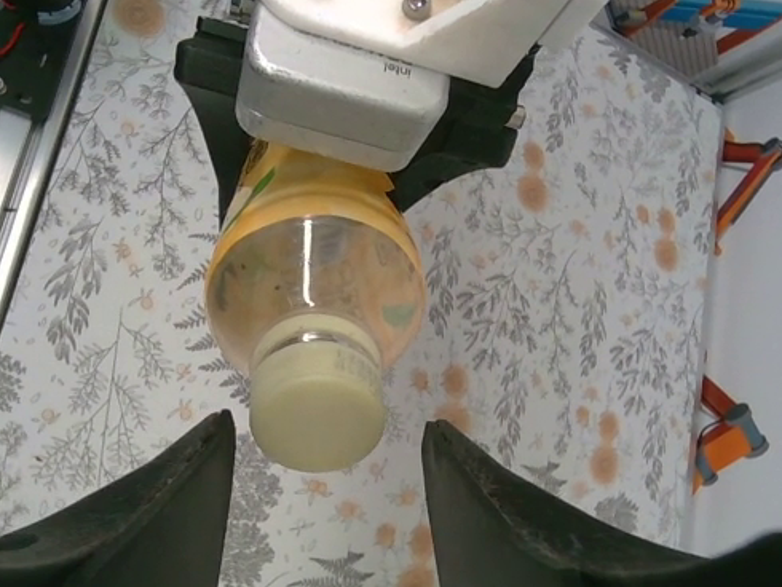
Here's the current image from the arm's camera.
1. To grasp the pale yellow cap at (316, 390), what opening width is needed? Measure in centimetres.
About 2.8 centimeters.
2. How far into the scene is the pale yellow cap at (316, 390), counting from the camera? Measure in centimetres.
About 12.8 centimeters.
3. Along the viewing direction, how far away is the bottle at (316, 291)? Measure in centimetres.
About 14.7 centimeters.
